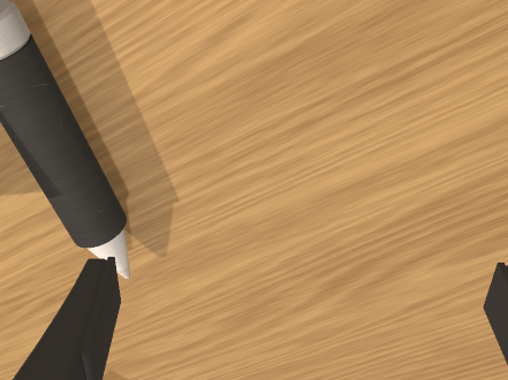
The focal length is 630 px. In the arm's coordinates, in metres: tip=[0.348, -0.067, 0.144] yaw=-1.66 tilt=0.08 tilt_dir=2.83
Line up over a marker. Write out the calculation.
Marker: pixel (42, 126)
Where the gripper would land: (290, 70)
Gap right in the image ≈ -0.064 m
Gap up in the image ≈ -0.008 m
Image right, in the arm's axes = (cos(yaw), sin(yaw)) = (cos(-1.66), sin(-1.66)) = (-0.089, -0.996)
Image up, in the arm's axes = (-sin(yaw), cos(yaw)) = (0.996, -0.089)
Move = gap right × image right + gap up × image up = -0.064 × (-0.089, -0.996) + (-0.008) × (0.996, -0.089) = (-0.002, 0.064) m
Target = tip + move = (0.348, -0.067) + (-0.002, 0.064) = (0.346, -0.003) m
Length of the move = √((-0.002)² + 0.064²) = 0.064 m
Lined up before the move (within 0.02 m)? 0.064 ≥ 0.02, so no
